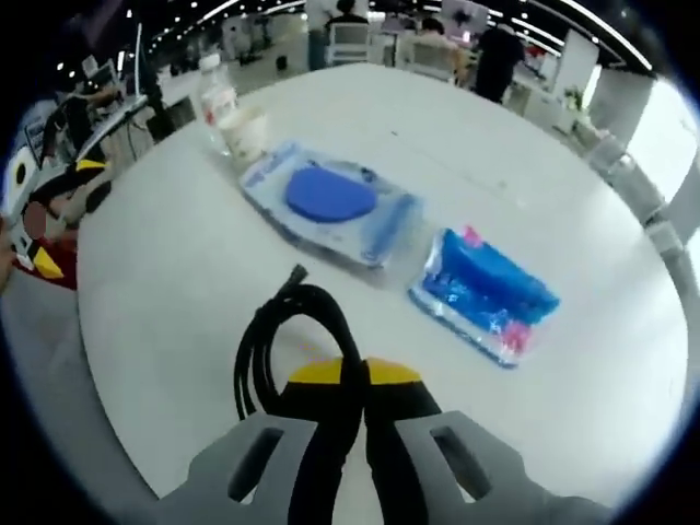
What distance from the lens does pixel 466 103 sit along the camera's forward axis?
0.514 meters

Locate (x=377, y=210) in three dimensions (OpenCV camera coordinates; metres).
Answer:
(0.024, -0.048, 0.231)

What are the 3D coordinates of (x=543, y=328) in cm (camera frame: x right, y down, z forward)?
(19.8, 7.4, 17.5)

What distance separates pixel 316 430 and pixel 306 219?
0.654ft

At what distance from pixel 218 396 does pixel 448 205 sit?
311mm

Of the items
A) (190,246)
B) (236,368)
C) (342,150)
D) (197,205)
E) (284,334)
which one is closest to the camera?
(236,368)

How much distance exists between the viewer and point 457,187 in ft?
0.919

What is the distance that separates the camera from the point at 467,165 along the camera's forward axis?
312 millimetres

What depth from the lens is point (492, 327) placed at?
174 mm

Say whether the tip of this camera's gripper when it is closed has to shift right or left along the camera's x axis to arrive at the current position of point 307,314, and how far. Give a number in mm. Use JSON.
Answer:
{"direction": "left", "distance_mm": 41}

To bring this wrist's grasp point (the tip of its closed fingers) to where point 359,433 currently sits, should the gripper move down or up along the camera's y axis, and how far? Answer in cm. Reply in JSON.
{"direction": "down", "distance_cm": 7.3}

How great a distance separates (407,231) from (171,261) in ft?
0.851

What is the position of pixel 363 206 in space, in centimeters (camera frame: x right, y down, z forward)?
(0.9, -5.3, 23.3)

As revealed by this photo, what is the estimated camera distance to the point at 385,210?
0.747 feet

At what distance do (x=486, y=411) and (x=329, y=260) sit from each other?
198 millimetres

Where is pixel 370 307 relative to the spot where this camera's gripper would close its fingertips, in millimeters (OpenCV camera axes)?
(2, -14, 63)

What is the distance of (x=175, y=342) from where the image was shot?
0.160 m

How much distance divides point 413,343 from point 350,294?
0.222 feet

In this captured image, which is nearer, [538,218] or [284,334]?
[284,334]

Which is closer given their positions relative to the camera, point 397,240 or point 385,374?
point 385,374

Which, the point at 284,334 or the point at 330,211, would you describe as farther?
the point at 330,211

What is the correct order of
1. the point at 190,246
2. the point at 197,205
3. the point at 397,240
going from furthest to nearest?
the point at 197,205, the point at 190,246, the point at 397,240

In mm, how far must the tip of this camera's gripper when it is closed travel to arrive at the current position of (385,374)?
42

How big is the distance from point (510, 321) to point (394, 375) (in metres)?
0.153

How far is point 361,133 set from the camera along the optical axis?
34.6 centimetres

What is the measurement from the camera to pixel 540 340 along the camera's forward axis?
169 millimetres

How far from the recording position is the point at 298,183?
0.255m
